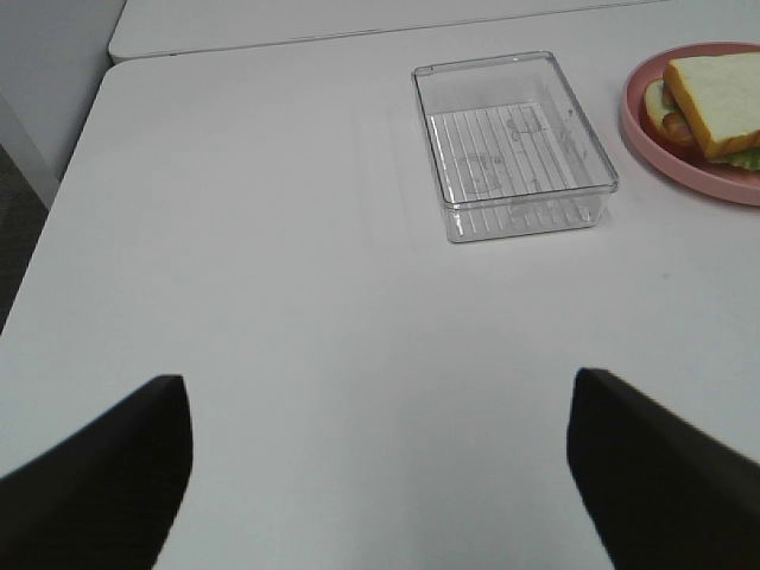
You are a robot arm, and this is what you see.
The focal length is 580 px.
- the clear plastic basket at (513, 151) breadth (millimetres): 143
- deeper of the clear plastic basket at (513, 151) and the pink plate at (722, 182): clear plastic basket
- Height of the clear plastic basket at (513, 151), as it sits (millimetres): 47
